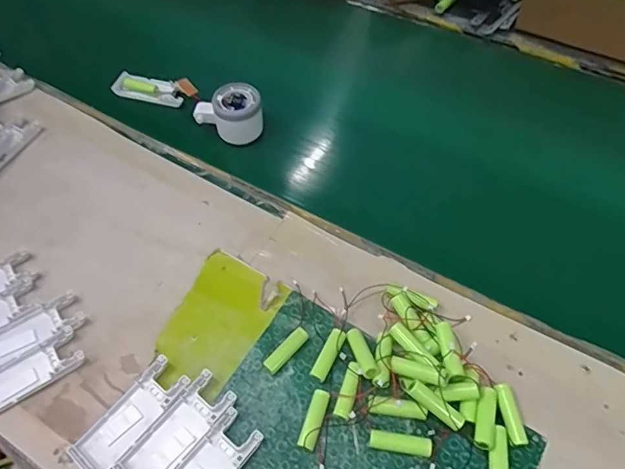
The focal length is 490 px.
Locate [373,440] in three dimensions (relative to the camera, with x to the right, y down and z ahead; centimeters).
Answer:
(4.8, 16.8, 39.9)

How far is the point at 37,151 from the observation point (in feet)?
1.930

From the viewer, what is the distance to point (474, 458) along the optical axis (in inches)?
15.76

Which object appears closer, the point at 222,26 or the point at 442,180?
the point at 442,180

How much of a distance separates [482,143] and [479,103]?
0.055m

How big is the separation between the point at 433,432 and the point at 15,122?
0.600m

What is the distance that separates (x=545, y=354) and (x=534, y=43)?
0.473m

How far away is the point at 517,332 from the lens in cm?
46.3

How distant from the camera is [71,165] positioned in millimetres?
577

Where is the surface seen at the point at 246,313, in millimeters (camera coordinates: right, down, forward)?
(-65, 77, 468)

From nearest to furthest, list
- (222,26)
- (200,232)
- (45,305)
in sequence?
(45,305) → (200,232) → (222,26)

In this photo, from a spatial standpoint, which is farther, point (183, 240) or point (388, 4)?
point (388, 4)

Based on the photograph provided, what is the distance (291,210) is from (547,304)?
15.45 inches

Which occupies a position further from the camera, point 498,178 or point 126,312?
point 498,178

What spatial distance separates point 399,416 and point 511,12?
0.618 m

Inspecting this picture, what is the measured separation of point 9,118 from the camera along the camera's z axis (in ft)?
1.991

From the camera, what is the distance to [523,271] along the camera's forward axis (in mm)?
700

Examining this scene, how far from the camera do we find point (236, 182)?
0.565 meters

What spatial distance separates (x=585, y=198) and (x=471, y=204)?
0.146m

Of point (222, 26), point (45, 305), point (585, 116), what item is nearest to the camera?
point (45, 305)

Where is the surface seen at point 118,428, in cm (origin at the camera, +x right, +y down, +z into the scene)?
(-16.6, 16.6, 40.3)

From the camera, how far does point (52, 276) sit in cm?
48.9

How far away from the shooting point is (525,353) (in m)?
0.452
